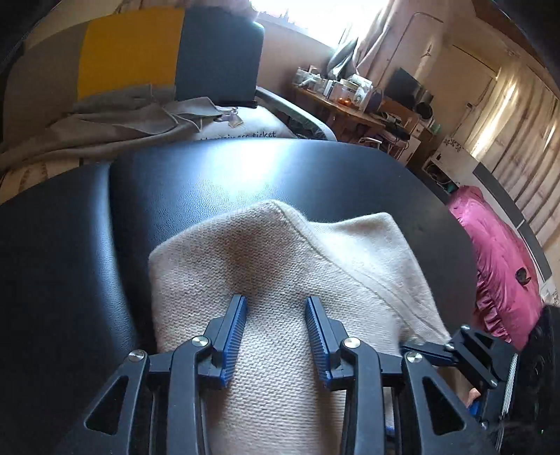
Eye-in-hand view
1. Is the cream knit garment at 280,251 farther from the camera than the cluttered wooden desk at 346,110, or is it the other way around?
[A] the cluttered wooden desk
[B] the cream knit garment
A
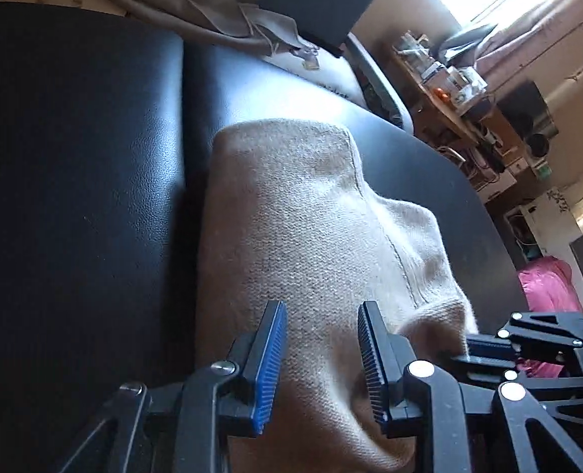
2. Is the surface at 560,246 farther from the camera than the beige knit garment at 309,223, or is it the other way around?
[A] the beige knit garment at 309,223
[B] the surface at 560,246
B
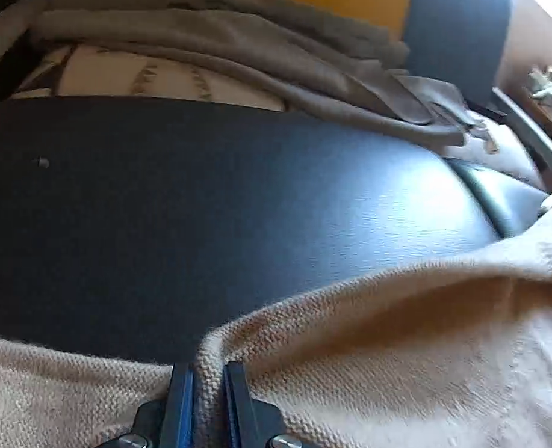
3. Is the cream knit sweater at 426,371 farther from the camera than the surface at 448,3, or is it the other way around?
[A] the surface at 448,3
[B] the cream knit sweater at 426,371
A
